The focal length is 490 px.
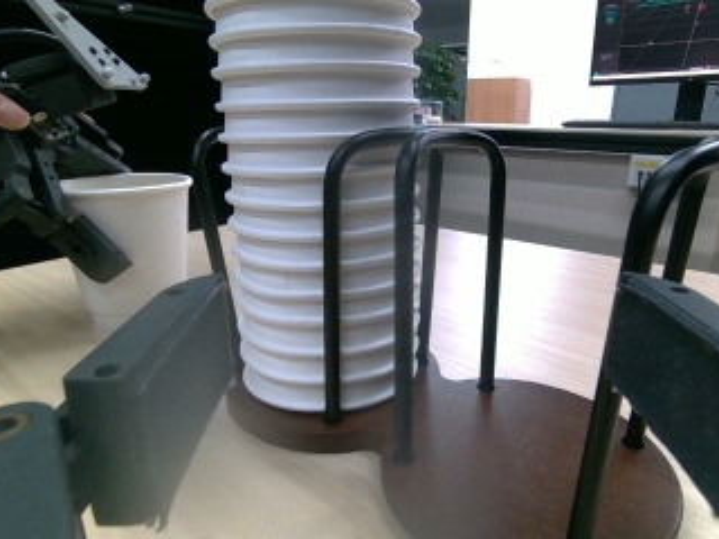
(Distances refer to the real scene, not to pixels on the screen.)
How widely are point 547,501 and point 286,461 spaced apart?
0.327ft

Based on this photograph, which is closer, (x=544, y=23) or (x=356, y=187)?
(x=356, y=187)

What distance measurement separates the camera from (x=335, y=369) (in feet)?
0.64

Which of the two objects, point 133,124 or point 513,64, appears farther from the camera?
point 513,64

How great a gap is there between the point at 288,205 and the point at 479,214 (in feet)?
5.05

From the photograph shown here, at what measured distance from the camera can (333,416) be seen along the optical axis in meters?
0.20

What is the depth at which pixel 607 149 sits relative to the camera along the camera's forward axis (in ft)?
3.92

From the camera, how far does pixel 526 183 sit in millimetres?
1523

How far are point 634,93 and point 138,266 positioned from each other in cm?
370.0

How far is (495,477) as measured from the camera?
171mm

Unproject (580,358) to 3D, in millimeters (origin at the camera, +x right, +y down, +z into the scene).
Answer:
(129, 52, 279)

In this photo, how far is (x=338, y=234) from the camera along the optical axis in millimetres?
179

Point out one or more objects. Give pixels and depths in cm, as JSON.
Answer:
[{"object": "monitor", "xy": [708, 39], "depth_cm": 140.4}, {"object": "single cup", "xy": [142, 223], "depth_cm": 30.2}]

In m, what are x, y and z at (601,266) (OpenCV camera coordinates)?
(0.226, -0.003, 0.447)

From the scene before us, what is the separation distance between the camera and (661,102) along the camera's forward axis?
304.2cm

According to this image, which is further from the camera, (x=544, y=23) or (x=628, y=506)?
(x=544, y=23)

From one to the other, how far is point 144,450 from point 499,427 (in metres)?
0.16

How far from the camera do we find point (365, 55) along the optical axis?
17.5 cm
